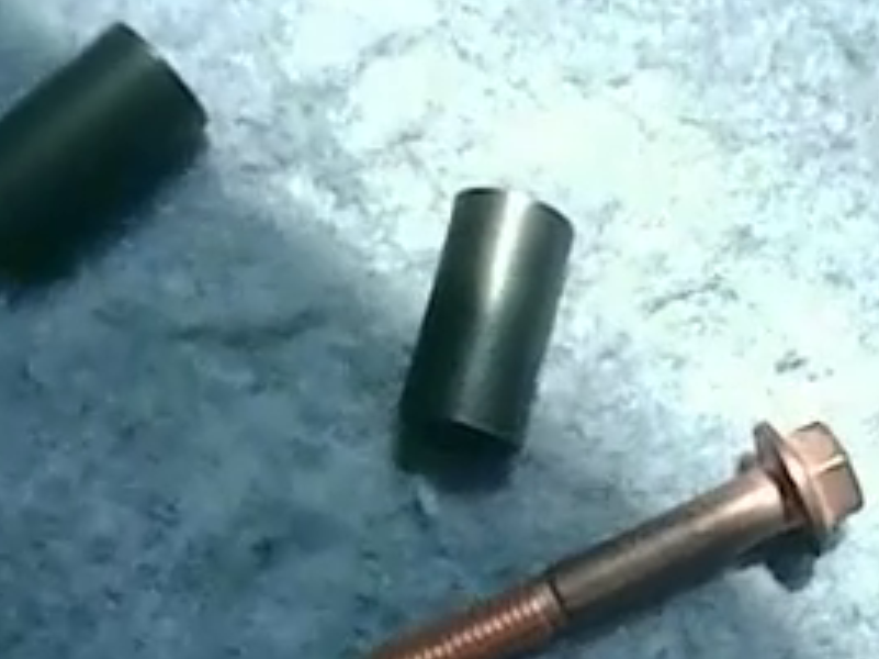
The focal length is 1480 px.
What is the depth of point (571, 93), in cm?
22.5
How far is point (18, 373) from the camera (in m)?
0.211
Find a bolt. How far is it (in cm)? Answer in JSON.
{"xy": [795, 489], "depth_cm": 20.4}
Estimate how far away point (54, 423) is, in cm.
21.1
